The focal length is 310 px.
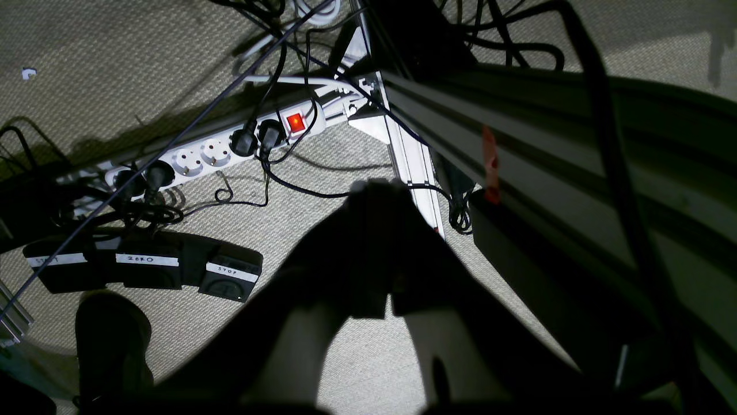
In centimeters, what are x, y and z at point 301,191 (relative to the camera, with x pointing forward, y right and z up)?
(61.4, -14.3, 3.9)

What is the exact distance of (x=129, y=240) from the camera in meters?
0.543

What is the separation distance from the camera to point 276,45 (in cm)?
47.4

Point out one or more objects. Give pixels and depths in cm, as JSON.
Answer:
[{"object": "white power strip", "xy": [225, 150], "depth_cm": 49.0}]

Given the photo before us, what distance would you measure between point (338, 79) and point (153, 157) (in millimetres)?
309

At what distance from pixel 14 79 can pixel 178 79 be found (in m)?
0.233

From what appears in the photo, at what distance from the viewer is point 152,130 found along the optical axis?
0.526 meters

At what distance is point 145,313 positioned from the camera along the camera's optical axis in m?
0.690

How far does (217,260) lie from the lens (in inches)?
23.52

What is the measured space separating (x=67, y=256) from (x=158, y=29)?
410mm

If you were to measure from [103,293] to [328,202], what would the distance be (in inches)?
19.82

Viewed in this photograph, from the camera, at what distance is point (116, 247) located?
1.773 ft

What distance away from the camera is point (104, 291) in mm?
638

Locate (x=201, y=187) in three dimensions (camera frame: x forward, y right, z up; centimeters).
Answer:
(57.8, -32.2, 4.4)

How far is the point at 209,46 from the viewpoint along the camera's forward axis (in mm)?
483
